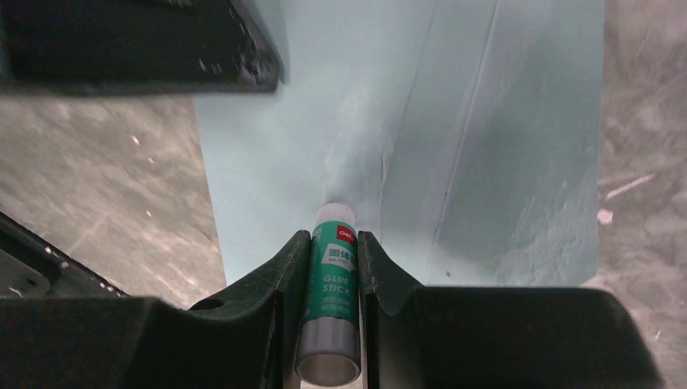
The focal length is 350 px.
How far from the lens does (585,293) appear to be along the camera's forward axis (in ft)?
0.11

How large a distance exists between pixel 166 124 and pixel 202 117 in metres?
0.02

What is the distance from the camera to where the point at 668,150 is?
12.6 cm

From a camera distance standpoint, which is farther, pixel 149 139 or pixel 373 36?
pixel 149 139

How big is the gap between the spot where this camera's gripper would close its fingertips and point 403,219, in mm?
33

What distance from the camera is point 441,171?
0.14 meters

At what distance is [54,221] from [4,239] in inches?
1.51

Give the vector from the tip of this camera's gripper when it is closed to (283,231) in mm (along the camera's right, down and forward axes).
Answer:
(-27, 1, 27)

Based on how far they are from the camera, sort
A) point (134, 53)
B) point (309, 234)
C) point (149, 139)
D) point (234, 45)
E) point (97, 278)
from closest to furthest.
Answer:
point (134, 53) → point (234, 45) → point (309, 234) → point (149, 139) → point (97, 278)

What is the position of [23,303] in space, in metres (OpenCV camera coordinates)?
(-0.031, 0.011, 0.033)

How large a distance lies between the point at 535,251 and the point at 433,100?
88 mm

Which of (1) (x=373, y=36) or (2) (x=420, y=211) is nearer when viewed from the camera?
(1) (x=373, y=36)

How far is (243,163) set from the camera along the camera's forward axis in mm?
158

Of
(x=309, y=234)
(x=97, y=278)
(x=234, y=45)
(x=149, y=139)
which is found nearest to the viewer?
(x=234, y=45)

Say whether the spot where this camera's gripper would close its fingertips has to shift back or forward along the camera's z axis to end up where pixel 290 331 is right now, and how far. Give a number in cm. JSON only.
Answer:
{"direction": "back", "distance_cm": 5.4}

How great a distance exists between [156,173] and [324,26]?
111 mm

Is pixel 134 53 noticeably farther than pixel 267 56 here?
No

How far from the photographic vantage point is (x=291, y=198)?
0.538ft

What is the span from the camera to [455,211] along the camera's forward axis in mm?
156

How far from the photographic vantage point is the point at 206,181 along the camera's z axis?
169 millimetres

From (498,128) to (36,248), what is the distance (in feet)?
0.90

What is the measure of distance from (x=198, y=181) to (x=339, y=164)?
0.07m

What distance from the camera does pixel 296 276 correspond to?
0.11 metres

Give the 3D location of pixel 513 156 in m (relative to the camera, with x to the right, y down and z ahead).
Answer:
(0.064, -0.014, 0.137)

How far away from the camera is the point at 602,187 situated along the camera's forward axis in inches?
5.44

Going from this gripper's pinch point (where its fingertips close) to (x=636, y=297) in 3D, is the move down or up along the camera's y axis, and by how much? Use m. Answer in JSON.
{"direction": "down", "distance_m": 0.031}

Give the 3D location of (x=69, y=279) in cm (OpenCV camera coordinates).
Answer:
(-18.7, 5.8, 23.2)
